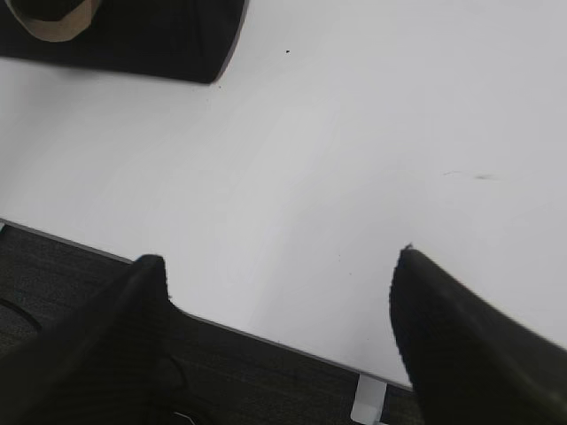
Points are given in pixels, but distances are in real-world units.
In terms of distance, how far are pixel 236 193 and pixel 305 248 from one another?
0.074 m

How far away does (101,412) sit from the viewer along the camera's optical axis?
79mm

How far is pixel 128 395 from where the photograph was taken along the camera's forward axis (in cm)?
9.3

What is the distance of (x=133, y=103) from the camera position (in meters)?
0.401

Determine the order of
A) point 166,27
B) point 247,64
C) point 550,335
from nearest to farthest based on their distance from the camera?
point 550,335 → point 166,27 → point 247,64

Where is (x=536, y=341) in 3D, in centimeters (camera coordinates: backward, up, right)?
(-7.6, -2.5, 4.4)

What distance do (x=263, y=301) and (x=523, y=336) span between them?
0.261 meters

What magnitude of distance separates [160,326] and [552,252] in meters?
0.334

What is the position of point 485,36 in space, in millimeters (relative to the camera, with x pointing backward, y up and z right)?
(-436, 159, 199)

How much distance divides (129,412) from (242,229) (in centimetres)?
25.7

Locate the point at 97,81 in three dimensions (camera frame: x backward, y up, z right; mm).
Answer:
(-411, 107, -176)

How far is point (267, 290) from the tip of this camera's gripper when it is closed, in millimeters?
214

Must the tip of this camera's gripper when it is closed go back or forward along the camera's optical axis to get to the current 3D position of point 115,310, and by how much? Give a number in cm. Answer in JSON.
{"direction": "back", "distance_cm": 3.3}

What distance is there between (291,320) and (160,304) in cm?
22.2

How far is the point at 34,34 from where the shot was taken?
37.0cm

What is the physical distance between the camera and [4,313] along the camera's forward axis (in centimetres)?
110.5

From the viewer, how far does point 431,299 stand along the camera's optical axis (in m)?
0.094

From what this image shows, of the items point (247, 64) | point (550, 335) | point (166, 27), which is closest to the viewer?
point (550, 335)

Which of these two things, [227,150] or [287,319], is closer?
[287,319]

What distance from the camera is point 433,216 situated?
14.01 inches

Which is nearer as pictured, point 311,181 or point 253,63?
point 311,181

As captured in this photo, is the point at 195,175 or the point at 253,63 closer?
the point at 195,175

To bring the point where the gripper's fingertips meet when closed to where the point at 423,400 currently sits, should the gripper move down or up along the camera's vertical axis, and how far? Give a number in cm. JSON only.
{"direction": "down", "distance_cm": 2.2}

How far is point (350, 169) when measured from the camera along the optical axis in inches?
14.70

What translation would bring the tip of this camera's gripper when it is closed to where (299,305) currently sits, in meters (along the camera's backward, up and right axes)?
(-0.204, -0.056, 0.012)

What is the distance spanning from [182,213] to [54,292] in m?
0.942

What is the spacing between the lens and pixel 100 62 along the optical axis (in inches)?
16.15
